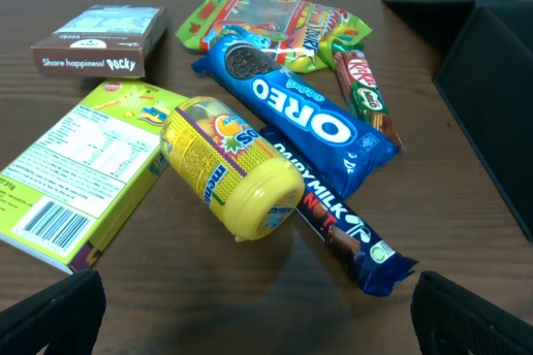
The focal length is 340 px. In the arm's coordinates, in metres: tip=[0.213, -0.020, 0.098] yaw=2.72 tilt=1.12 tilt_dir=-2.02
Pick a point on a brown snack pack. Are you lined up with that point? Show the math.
Brown snack pack: pixel (100, 46)
Spot straight below the gripper: (240, 354)
Error right in the image ≈ -0.111 m
Error up in the image ≈ 0.187 m
Image right, in the arm's axes = (cos(yaw), sin(yaw)) = (cos(2.72), sin(2.72)) = (-0.912, 0.409)
Image up, in the arm's axes = (-sin(yaw), cos(yaw)) = (-0.409, -0.912)
Move = error right · image right + error up · image up = -0.111 · (-0.912, 0.409) + 0.187 · (-0.409, -0.912) = (0.025, -0.216) m
New position = tip + move = (0.213, -0.020) + (0.025, -0.216) = (0.238, -0.236) m
Length of the move = √(0.025² + (-0.216)²) = 0.217 m
Lined up (within 0.02 m)? 0.217 ≥ 0.02, so no
